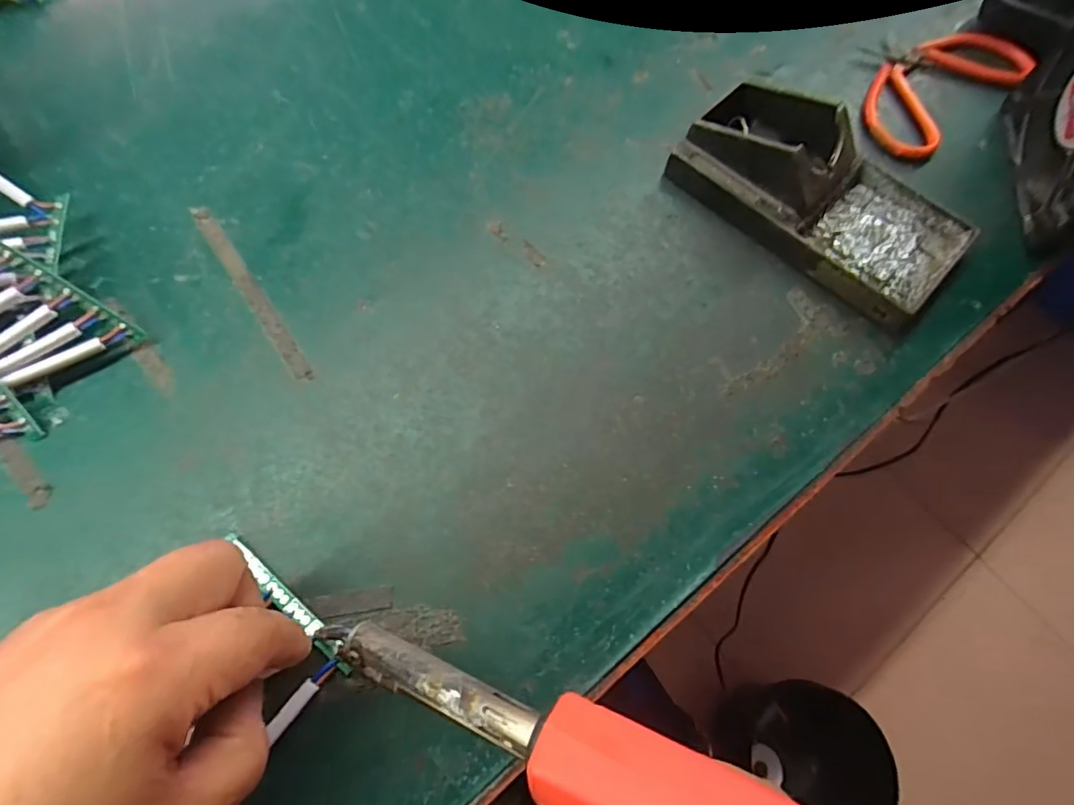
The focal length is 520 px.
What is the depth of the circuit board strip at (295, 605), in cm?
22.3
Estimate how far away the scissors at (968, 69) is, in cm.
34.1
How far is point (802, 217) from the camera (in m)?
0.27
